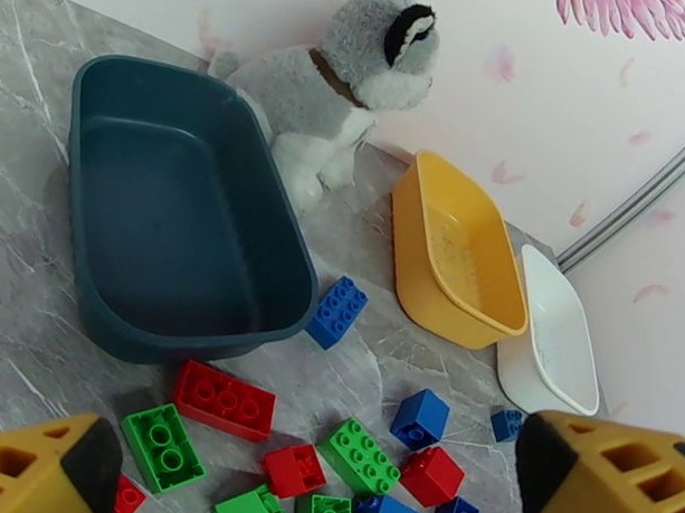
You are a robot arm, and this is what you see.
**If the camera-carrying gripper advances 30 centimeters, do the fingertips travel past the point even with the red lego at pixel (211,398)? Answer in JSON.**
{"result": true}

**For the red lego at pixel (211,398) to reach the location of the small blue brick at pixel (419,424), what distances along the camera's left/right, up/down and forward/back are needed? (Unit: cm) Use signs: + is right and down and forward. Answer in JSON.**
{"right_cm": 14.6, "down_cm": 5.3, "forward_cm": 7.3}

